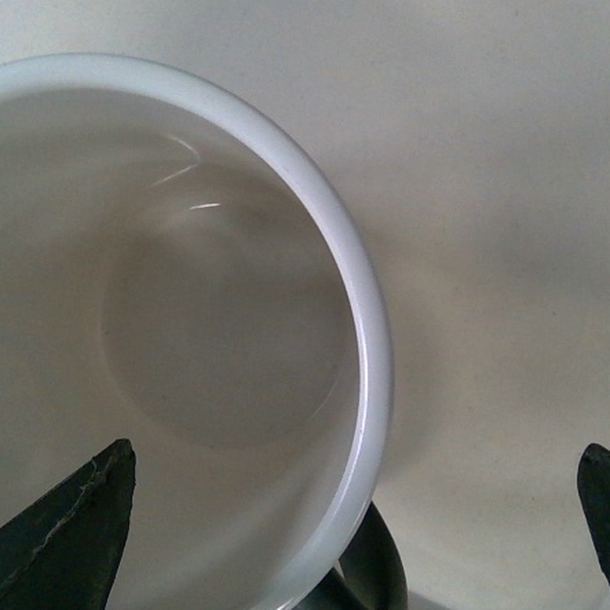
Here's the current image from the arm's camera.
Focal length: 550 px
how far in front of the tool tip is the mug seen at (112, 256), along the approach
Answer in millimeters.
79 mm
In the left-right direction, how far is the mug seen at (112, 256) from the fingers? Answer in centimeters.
left by 6.9 cm
